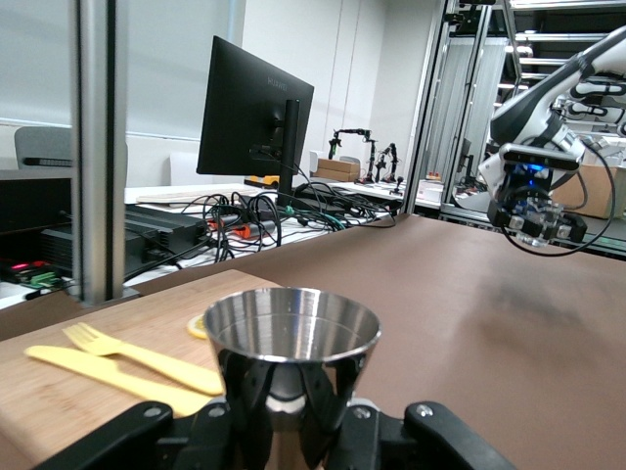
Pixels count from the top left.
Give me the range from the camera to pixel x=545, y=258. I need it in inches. 40.6 inches
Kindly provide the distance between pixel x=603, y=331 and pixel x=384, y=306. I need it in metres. 0.346 metres
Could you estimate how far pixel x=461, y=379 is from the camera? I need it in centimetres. 39.4 centimetres
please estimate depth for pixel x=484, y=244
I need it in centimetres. 111.2 centimetres
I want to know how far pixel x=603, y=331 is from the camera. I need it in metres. 0.577 metres
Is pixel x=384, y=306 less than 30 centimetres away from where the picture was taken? no
